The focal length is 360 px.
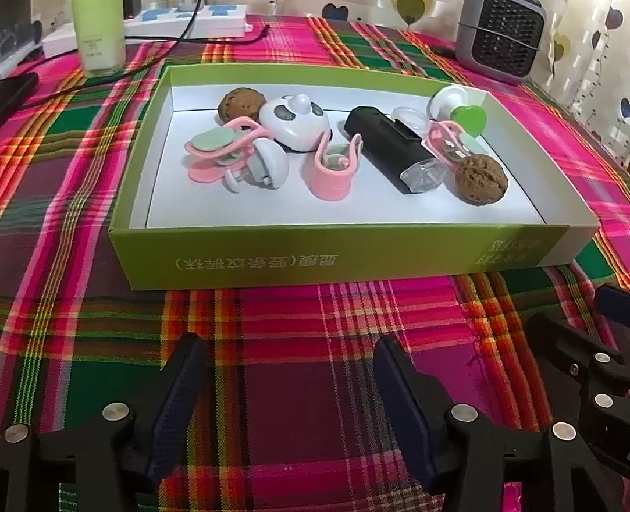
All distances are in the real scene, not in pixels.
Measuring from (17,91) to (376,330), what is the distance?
33.5 cm

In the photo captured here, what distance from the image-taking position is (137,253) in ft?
0.37

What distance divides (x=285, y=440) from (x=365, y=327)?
54 mm

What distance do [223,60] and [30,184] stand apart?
7.98 inches

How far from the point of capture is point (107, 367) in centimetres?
11.1

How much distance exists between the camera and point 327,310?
0.462ft

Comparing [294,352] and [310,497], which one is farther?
[294,352]

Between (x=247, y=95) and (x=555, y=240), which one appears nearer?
(x=555, y=240)

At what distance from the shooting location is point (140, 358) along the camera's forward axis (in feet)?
0.38

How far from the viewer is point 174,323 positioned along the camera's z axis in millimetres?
126

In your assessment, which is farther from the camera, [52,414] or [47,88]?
[47,88]

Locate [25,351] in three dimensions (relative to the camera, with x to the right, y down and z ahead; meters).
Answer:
(-0.115, 0.039, 0.105)

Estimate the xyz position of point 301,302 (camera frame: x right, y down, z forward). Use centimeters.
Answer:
(-0.5, 1.8, 14.1)

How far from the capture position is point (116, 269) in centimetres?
13.6

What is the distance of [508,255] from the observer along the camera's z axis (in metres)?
0.16

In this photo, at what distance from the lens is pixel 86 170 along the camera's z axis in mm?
175

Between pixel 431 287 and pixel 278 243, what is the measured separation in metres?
0.07

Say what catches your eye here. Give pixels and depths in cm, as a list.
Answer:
- black flashlight [392, 149]: 18.9 cm
- green tray [348, 257]: 13.4 cm
